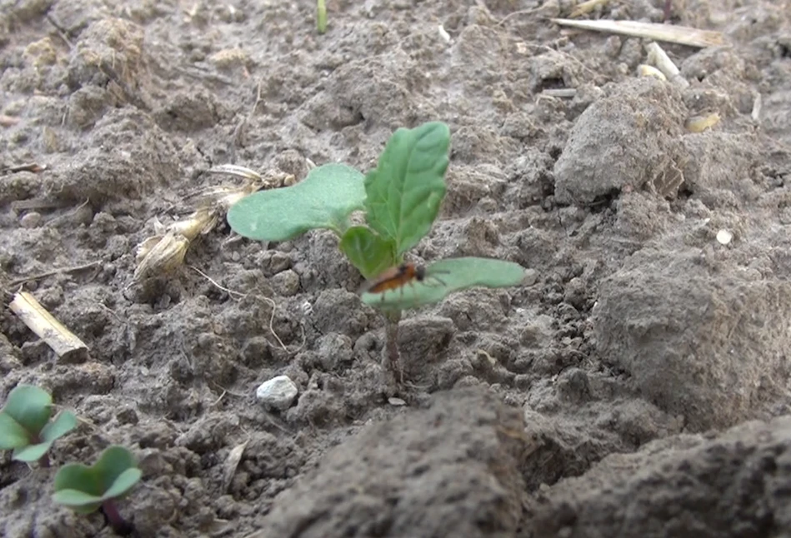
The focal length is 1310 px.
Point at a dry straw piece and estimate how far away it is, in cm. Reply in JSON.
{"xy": [649, 32], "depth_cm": 20.3}
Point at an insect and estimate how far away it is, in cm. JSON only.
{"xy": [398, 279], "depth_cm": 13.4}
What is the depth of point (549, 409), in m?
0.145
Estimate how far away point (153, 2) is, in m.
0.211
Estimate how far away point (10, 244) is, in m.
0.169
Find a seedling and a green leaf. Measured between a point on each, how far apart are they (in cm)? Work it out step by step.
Seedling: at (385, 224), depth ≈ 14.0 cm
Green leaf: at (448, 282), depth ≈ 13.2 cm
Offset in the image plane ≈ 0.9 cm
Depth offset = 14.0 - 13.2 = 0.8 cm
Distance = sqrt(offset in the image plane^2 + depth offset^2) = sqrt(0.9^2 + 0.8^2) = 1.2 cm
